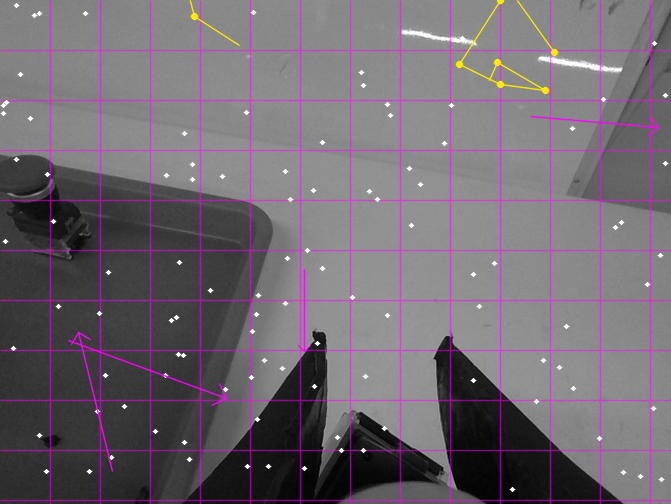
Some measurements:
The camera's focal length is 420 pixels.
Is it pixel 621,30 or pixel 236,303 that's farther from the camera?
pixel 621,30
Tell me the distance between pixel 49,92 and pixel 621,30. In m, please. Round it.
around 0.63 metres
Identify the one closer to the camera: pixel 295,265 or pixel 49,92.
pixel 295,265
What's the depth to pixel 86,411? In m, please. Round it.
around 0.26 metres
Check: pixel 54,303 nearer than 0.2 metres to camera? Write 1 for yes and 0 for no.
0
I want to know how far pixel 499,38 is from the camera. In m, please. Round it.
around 0.43 metres
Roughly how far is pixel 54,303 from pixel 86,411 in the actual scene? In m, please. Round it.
around 0.09 metres
